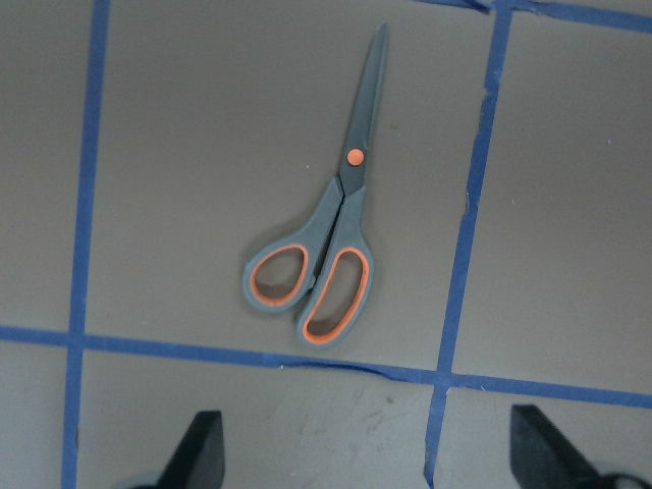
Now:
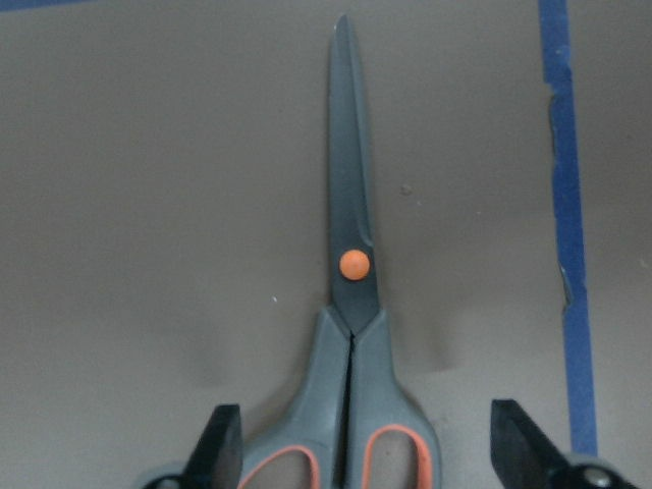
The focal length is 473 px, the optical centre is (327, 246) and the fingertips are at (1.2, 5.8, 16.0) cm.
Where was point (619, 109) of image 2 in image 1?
[521, 113]
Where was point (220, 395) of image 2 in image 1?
[263, 208]
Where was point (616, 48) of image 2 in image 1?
[528, 79]
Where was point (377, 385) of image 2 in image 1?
[351, 224]
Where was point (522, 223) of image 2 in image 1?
[452, 161]
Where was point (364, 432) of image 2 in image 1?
[337, 247]
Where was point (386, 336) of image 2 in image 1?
[362, 200]
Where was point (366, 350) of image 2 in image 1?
[350, 204]
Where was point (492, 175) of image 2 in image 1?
[442, 131]
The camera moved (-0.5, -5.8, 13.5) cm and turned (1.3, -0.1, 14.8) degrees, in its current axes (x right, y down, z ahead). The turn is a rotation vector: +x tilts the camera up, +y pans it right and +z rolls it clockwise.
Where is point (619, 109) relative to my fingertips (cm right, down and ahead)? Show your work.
Same point in image 1: (521, 113)
Lens distortion: small
With the camera's turn undone = (521, 113) rotated by (-1.3, 0.1, -14.8) degrees = (482, 79)
Parallax in x = 482 - 619 = -137 px
Pixels from centre = 482 - 327 = 155 px
Depth = (focal length × move right - pixels from centre × move ahead) / parallax = (473 × (-0.5) - 155 × 13.5) / (-137) = (-236.5 - 2092.5) / (-137) = -2329 / (-137) = 17.0 cm
Right of the camera = (x - centre x) × depth / focal length = (619 - 327) × 17.0 / 473 = 10.5 cm
Down from the camera = (y - centre y) × depth / focal length = (109 - 246) × 17.0 / 473 = -4.9 cm
Offset = (right, down, depth) - fingertips = (10.5, -4.9, 17.0) - (1.2, 5.8, 16.0) = (9.3, -10.7, 1.0) cm
If I closed now, would that point be between the fingertips? no
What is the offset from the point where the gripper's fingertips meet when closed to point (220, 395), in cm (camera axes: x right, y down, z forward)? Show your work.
Same point in image 1: (263, 208)
Lens distortion: small
With the camera's turn undone = (263, 208) rotated by (-1.3, 0.1, -14.8) degrees = (258, 236)
Parallax in y = 236 - 395 = -159 px
Pixels from centre = 236 - 246 = -10 px
Depth = (focal length × move down - pixels from centre × move ahead) / parallax = (473 × (-5.8) - (-10) × 13.5) / (-159) = (-2743.4 - (-135)) / (-159) = -2608.4 / (-159) = 16.4 cm
Right of the camera = (x - centre x) × depth / focal length = (220 - 327) × 16.4 / 473 = -3.7 cm
Down from the camera = (y - centre y) × depth / focal length = (395 - 246) × 16.4 / 473 = 5.2 cm
Offset = (right, down, depth) - fingertips = (-3.7, 5.2, 16.4) - (1.2, 5.8, 16.0) = (-4.9, -0.6, 0.4) cm
If I closed now, would that point be between the fingertips? maybe
